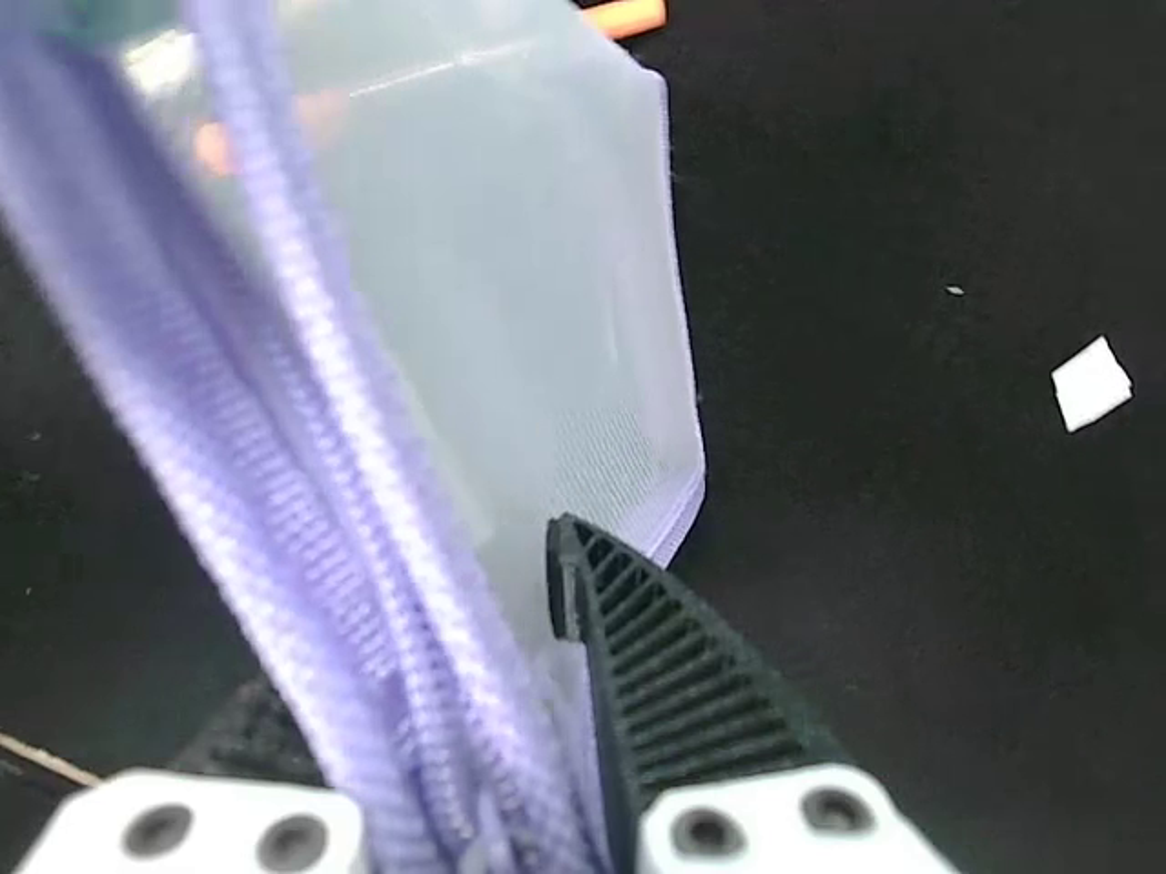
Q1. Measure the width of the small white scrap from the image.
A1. 2.4 cm

